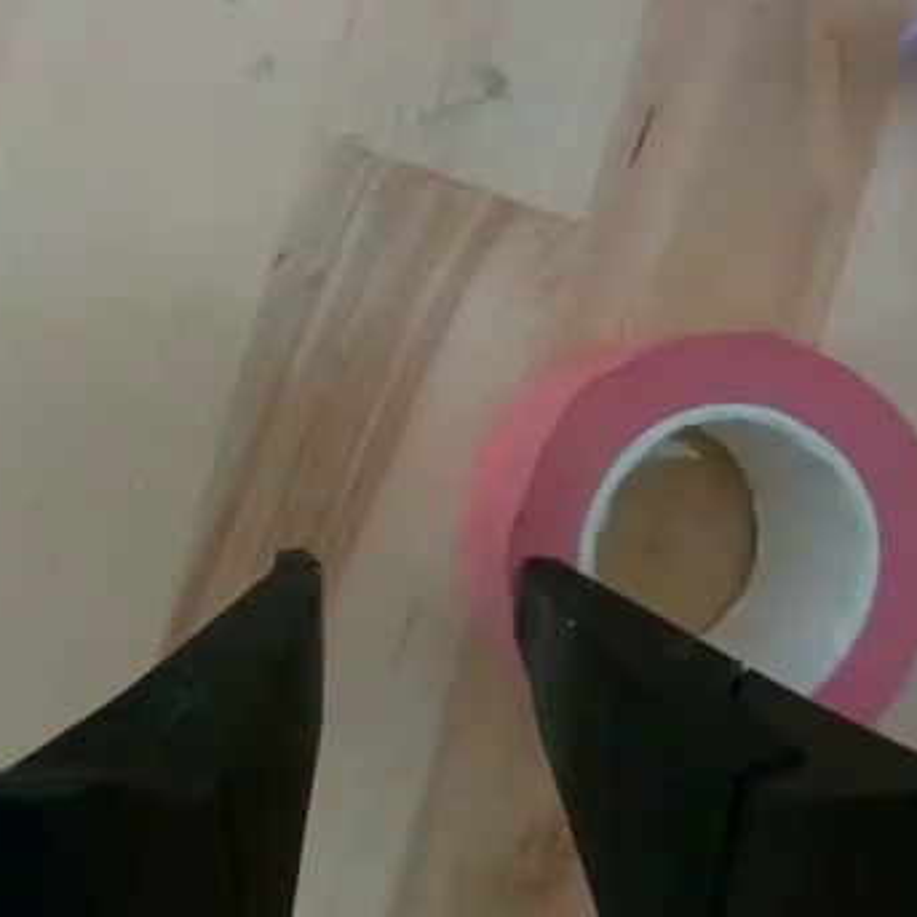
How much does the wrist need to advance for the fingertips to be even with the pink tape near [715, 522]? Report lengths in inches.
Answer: approx. 1.5 inches
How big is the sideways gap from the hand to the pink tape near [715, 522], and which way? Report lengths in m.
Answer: right by 0.052 meters
